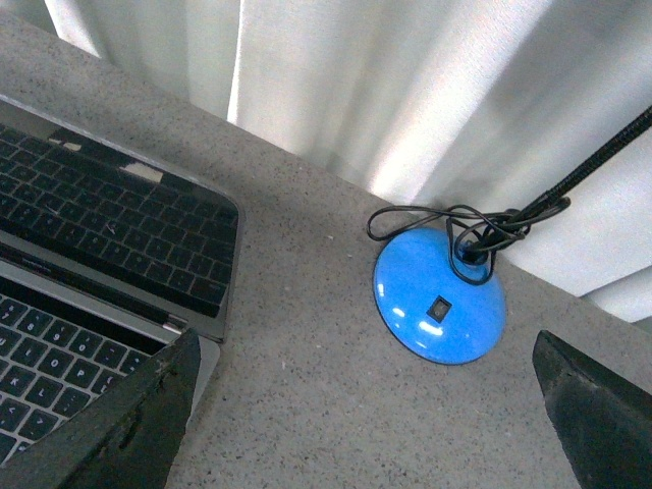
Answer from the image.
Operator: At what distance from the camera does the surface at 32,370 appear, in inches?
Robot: 10.7 in
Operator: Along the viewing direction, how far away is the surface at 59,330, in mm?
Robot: 286 mm
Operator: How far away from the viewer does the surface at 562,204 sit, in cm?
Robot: 31.9 cm
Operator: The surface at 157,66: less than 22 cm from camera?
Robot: no
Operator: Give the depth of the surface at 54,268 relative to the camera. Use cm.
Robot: 30.7 cm
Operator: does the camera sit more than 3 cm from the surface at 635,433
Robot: yes
